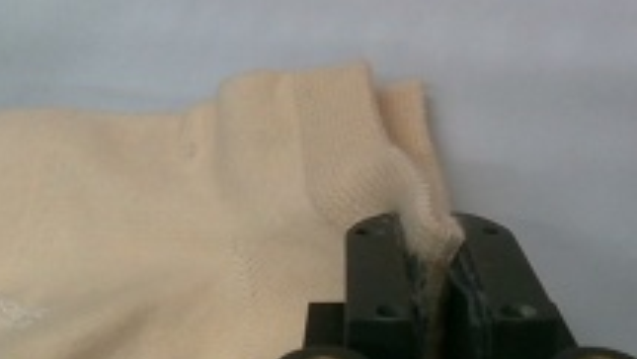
Comparing the point at <460, 167> and the point at <614, 333>, the more distant object is the point at <460, 167>.
The depth at the point at <282, 271> is 11.5 centimetres.
Comparing the point at <623, 143> and the point at <137, 4>, the more distant object is the point at <137, 4>.
